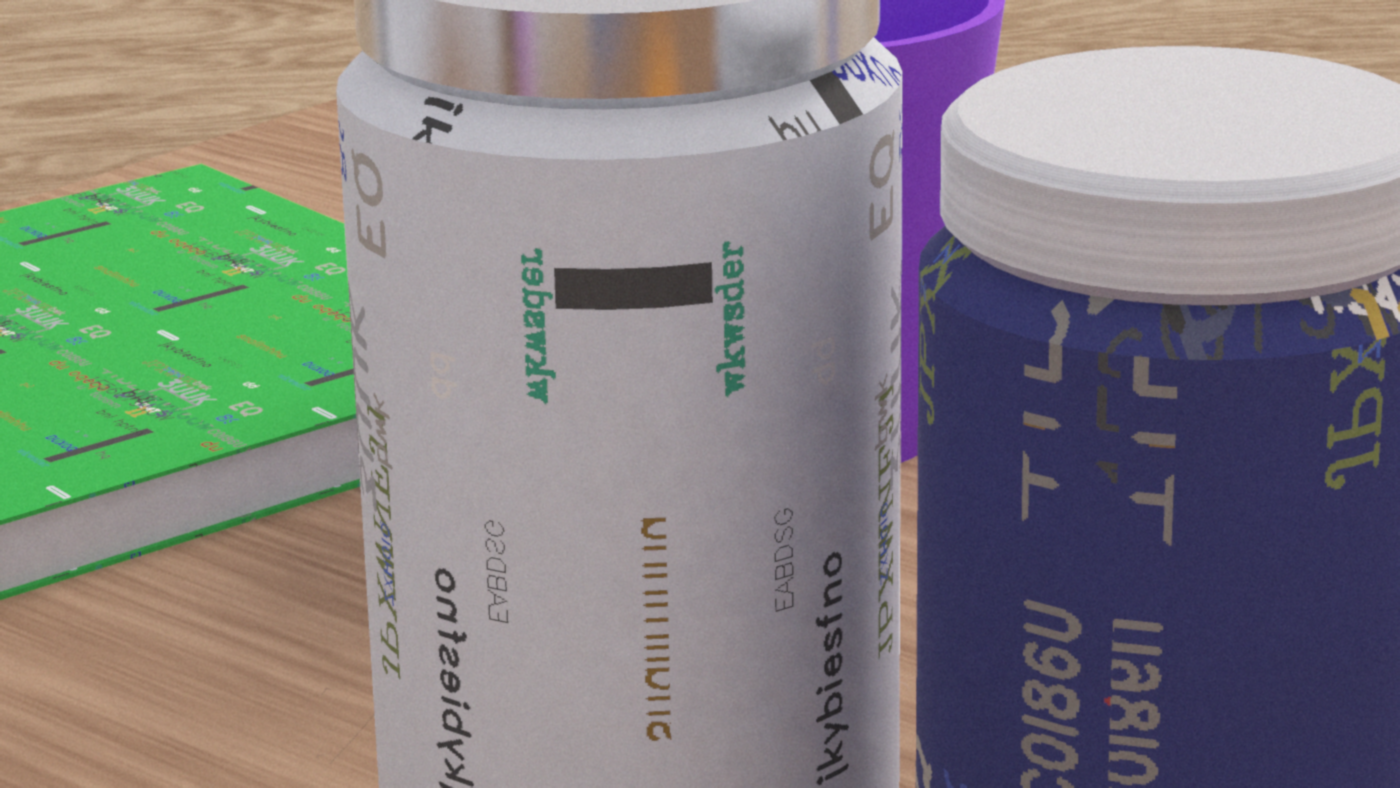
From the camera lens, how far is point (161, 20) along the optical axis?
342.8 cm

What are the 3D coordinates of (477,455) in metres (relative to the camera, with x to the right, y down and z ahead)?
(-0.029, 0.008, 0.434)

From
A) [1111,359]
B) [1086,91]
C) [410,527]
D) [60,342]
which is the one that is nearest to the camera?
[1111,359]

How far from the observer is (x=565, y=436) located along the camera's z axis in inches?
16.86

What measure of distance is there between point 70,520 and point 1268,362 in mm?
292

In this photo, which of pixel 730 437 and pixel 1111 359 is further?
pixel 730 437

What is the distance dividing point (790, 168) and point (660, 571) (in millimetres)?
56

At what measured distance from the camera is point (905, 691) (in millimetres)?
558

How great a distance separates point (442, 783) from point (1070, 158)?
0.135 m

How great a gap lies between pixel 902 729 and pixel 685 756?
10.6 cm

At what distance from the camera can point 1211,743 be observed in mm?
396

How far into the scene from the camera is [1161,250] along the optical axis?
0.377m

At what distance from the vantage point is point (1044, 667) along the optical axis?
39.9cm

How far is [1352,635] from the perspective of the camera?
39.6 cm

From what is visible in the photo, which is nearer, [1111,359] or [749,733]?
[1111,359]

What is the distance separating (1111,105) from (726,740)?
10.4 centimetres

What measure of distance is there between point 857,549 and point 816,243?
0.155 feet

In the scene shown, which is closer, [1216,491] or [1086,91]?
[1216,491]

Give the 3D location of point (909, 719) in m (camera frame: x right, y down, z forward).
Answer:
(0.035, 0.054, 0.549)

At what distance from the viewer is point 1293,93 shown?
0.407 metres

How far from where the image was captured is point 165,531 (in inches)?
24.41

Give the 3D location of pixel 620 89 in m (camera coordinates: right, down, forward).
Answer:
(-0.010, -0.038, 0.414)

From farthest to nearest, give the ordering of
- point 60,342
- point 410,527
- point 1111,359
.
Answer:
1. point 60,342
2. point 410,527
3. point 1111,359
